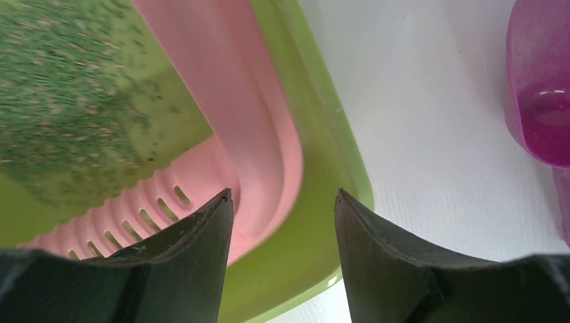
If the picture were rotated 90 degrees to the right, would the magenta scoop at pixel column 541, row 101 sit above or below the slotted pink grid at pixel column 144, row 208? below
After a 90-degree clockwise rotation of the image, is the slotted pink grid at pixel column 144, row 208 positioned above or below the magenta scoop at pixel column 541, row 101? above
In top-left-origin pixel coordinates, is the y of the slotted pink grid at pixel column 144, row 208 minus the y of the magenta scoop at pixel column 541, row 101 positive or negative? positive
